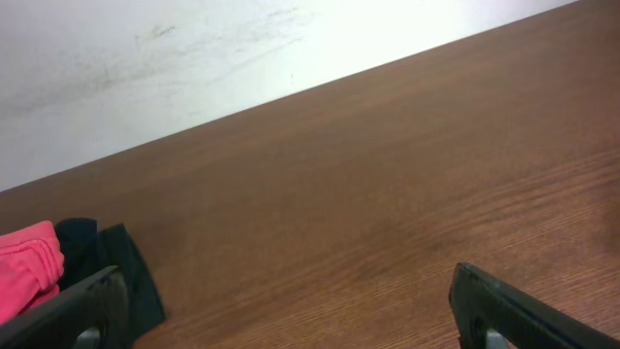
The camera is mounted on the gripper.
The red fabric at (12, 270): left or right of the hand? left
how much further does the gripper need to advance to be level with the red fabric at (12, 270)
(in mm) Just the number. 113
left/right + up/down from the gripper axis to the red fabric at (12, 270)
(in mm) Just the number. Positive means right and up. (-205, -105)
